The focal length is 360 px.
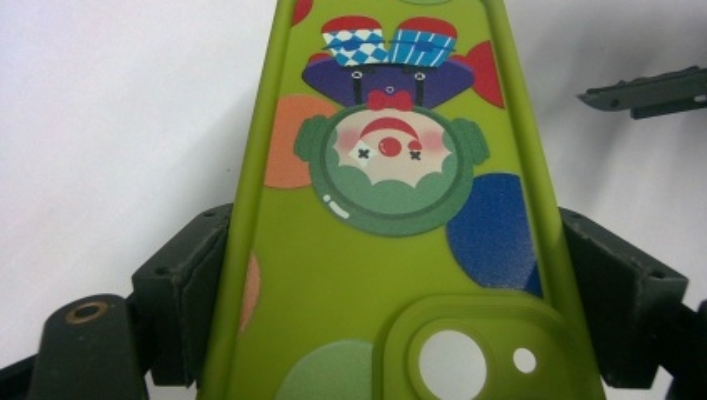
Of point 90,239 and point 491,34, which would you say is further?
point 90,239

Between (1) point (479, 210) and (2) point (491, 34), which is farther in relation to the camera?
(2) point (491, 34)

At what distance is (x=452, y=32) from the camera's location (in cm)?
10.3

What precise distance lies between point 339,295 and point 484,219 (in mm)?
35

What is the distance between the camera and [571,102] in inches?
7.95

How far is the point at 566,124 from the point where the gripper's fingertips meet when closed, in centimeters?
14.3

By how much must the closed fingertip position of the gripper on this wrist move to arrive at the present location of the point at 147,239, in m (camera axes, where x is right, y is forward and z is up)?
(-0.101, 0.047, -0.010)

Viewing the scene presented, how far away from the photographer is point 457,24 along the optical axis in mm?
105

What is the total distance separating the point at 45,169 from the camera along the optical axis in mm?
170

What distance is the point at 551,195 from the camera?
0.256ft

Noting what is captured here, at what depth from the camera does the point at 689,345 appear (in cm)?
5.5

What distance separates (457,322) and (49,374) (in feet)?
0.199

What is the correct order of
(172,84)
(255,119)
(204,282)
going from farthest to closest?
(172,84)
(255,119)
(204,282)

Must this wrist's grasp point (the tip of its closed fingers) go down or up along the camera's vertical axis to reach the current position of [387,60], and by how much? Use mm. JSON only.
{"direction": "up", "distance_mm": 45}

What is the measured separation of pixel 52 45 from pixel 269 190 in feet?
0.670

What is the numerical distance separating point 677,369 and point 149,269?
3.41 inches

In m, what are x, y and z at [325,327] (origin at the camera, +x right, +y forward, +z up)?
(-0.005, 0.068, -0.024)

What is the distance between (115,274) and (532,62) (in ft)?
0.796

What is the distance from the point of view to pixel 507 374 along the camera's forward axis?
0.063 metres

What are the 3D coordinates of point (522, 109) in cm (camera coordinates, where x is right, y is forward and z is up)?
(4.1, 8.8, 2.2)

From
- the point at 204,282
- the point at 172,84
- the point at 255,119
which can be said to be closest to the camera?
the point at 204,282

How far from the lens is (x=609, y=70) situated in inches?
8.37

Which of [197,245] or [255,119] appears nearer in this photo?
[197,245]

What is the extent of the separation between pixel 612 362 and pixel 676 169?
183 mm

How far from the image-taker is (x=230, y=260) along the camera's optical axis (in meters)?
0.073

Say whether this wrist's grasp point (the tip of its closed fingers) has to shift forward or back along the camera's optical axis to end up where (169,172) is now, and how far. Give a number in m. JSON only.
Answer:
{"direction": "forward", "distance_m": 0.059}

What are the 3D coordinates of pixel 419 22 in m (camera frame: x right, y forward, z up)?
(0.019, 0.105, 0.052)
